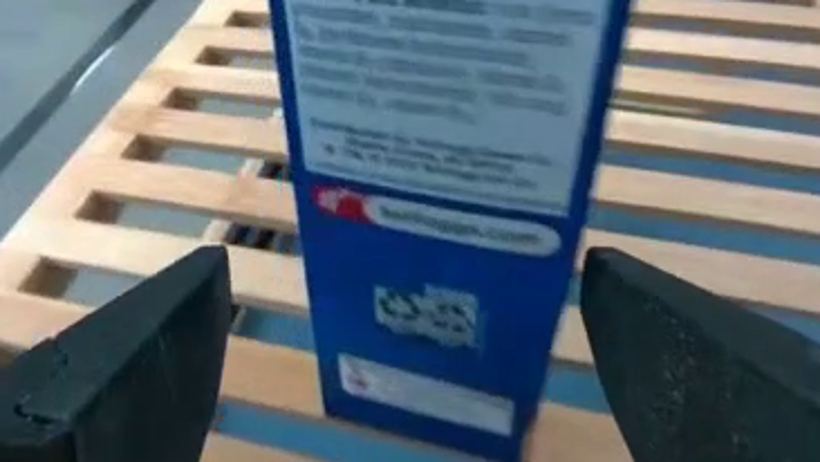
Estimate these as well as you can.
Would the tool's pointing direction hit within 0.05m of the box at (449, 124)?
yes
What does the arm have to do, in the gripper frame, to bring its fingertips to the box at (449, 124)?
right by 0.006m / up by 0.022m / forward by 0.008m
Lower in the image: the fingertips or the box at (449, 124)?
the fingertips
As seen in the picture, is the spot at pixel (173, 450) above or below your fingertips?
below
